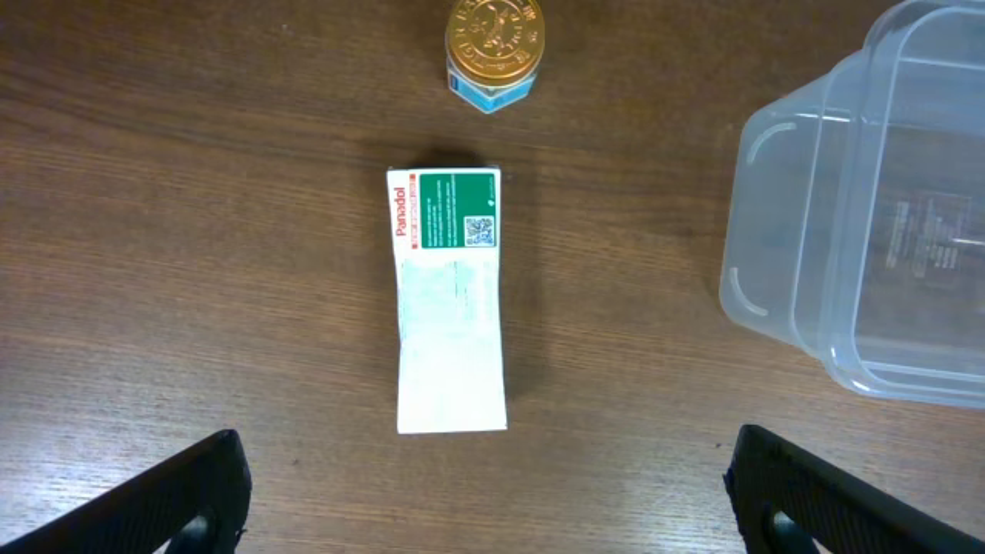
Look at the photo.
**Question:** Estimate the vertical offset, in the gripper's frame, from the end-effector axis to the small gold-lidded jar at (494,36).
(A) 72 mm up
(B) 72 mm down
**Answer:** A

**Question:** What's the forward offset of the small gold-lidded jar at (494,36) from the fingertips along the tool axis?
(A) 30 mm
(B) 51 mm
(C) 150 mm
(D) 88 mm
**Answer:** C

